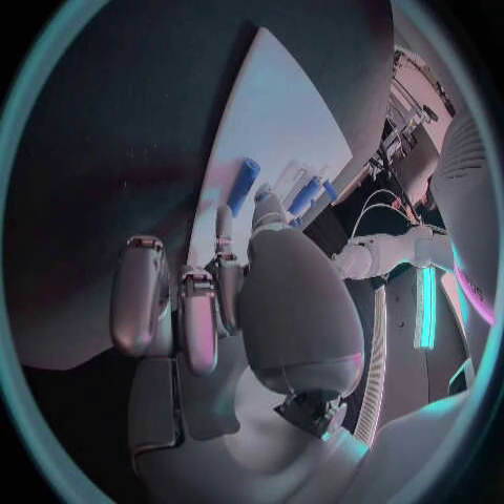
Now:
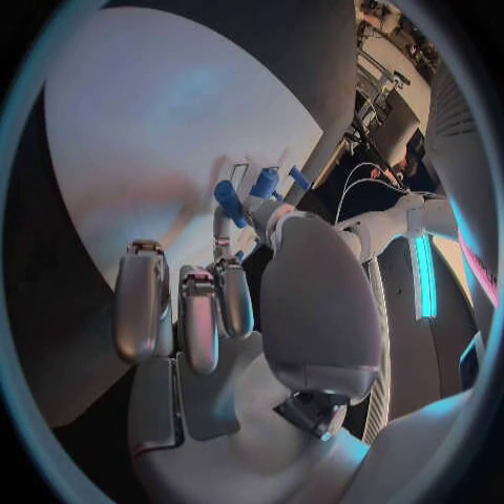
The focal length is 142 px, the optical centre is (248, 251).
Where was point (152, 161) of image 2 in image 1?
[266, 148]
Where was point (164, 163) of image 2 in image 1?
[269, 152]
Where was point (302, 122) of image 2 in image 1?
[341, 147]
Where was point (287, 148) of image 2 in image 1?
[327, 165]
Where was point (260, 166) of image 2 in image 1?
[312, 174]
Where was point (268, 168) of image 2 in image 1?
[316, 177]
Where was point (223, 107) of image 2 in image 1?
[305, 131]
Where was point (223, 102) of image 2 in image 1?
[307, 128]
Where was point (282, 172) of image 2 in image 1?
[321, 182]
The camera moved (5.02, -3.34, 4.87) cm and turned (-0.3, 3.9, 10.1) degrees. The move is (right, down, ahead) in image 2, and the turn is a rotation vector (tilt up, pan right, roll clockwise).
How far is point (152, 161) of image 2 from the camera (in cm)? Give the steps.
Same point in image 1: (266, 148)
Lens distortion: too large to triangulate
Depth ~ 6.4 cm
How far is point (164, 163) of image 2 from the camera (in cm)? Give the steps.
Same point in image 1: (269, 152)
Lens distortion: too large to triangulate
Depth ~ 7.2 cm
